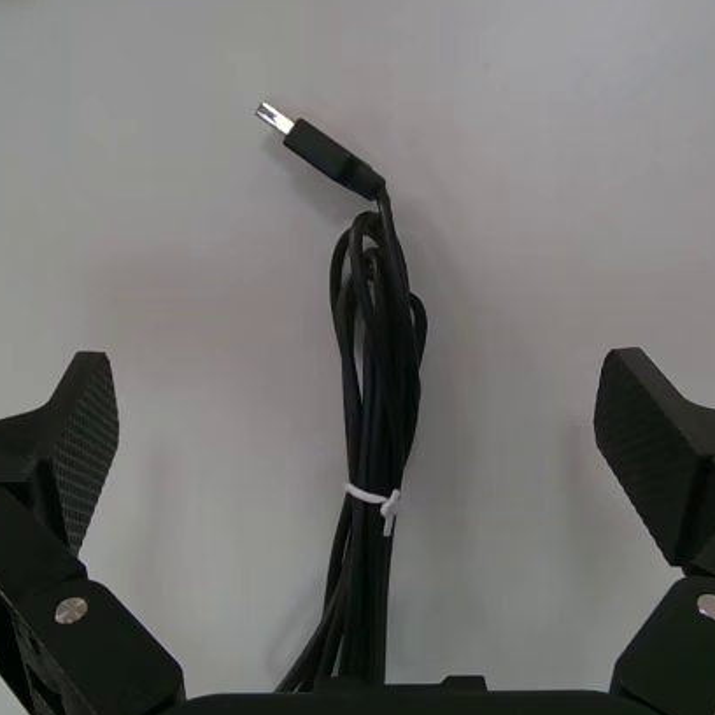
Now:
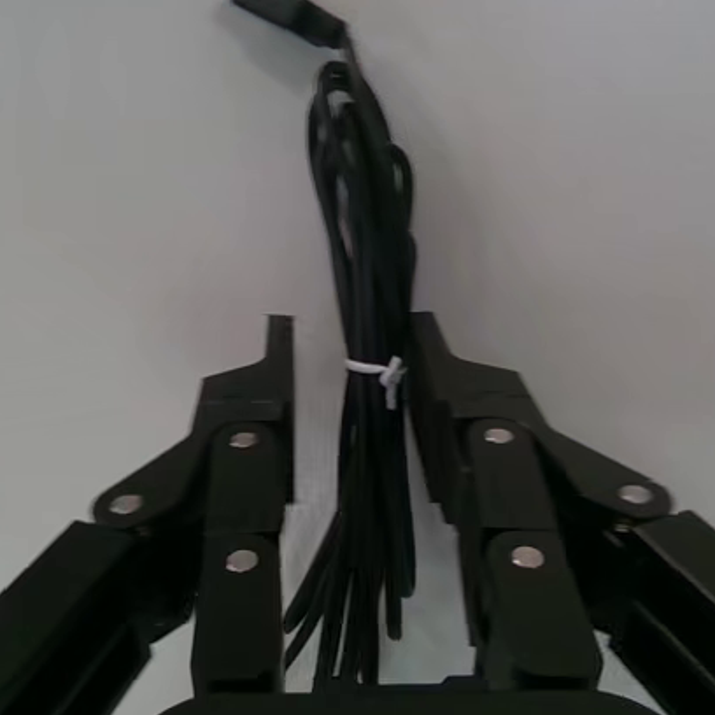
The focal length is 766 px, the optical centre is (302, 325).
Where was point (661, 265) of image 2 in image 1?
[585, 372]
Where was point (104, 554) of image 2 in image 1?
on the gripper
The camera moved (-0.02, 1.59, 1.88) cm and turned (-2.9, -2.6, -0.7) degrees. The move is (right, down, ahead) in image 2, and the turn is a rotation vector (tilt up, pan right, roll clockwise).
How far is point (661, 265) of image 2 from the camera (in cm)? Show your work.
Match in image 1: (585, 372)
Lens distortion: small
Without the rotation = (585, 372) rotated by (2.9, 2.6, 0.7) degrees = (624, 337)
Shift in y = 337 − 265 = 72 px
Pixels from centre = 337 − 325 = 12 px
Depth = (focal length × move down − pixels from centre × move ahead) / shift = (766 × 1.59 − 12 × 1.88) / 72 = (1217.94 − 22.56) / 72 = 1195.38 / 72 = 16.6 cm
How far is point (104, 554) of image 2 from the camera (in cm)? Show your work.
Match in image 1: it moves with the camera, so can't triangulate
Estimated depth ≈ 9.6 cm
